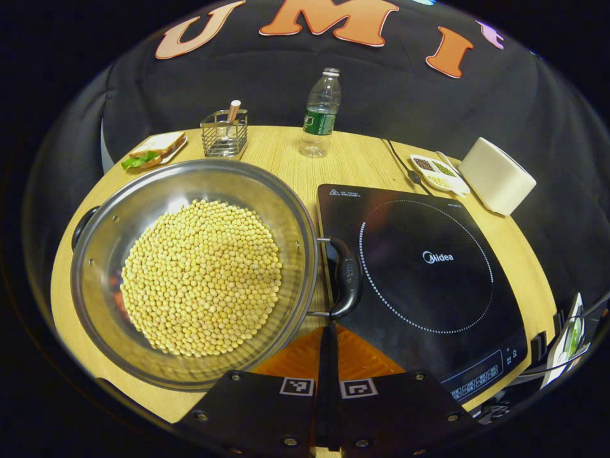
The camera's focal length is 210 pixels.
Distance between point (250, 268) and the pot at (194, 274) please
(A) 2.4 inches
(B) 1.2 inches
A
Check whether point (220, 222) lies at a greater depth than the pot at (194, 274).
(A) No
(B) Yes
B
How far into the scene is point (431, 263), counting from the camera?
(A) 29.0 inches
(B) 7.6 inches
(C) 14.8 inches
B
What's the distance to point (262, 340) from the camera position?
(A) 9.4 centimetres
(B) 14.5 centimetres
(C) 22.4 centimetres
B
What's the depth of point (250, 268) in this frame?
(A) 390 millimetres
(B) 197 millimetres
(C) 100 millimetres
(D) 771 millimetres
B
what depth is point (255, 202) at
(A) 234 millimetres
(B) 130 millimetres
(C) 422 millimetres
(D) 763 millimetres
A
